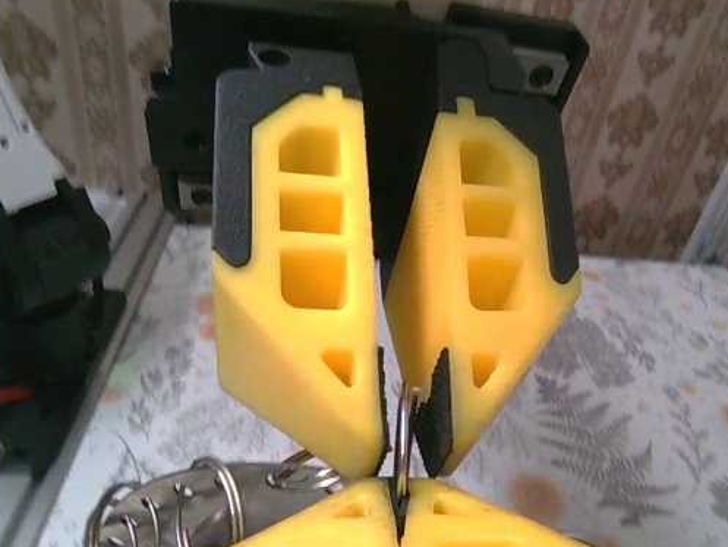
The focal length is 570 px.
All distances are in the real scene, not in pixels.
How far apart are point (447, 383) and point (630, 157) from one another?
0.747 metres

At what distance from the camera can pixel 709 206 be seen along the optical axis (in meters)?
0.776

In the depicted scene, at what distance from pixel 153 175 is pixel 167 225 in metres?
0.088

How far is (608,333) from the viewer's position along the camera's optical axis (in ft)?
1.913

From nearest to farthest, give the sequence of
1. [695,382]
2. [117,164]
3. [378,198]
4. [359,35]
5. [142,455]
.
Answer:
[359,35] → [378,198] → [142,455] → [695,382] → [117,164]

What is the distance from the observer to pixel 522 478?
41.4 cm

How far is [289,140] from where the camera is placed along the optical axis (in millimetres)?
103

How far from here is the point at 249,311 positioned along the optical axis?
0.290 ft

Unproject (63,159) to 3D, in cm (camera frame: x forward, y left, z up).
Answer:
(69.1, 35.4, 13.4)

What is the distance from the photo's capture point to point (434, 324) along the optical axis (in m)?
0.103

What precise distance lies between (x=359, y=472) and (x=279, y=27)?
0.285 feet

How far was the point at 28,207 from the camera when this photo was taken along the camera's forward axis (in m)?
0.367

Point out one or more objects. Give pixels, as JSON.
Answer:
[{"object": "thin dark wire keyring", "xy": [410, 412]}]

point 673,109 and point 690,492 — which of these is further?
point 673,109

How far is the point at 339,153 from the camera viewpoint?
103 millimetres

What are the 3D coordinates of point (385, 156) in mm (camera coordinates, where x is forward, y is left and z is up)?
(141, -5, 29)

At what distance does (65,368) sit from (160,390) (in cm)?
6.9

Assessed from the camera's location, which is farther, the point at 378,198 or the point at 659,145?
the point at 659,145
